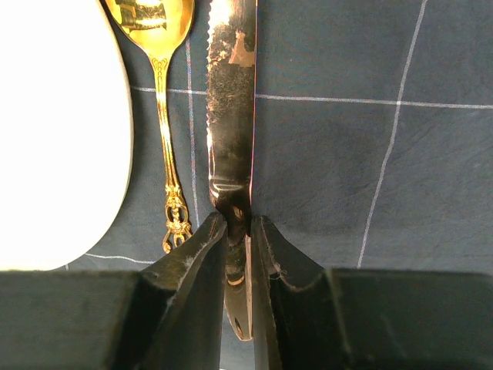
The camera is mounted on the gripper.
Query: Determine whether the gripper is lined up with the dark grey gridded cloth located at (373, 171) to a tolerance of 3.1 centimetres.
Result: nope
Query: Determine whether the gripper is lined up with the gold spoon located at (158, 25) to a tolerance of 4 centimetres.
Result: nope
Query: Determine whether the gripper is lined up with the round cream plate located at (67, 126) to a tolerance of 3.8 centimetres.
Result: nope
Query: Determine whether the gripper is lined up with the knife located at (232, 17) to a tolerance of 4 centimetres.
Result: nope
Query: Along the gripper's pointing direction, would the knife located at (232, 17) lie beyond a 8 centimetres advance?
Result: nope
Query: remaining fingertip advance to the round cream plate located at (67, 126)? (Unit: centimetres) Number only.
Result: 2.6
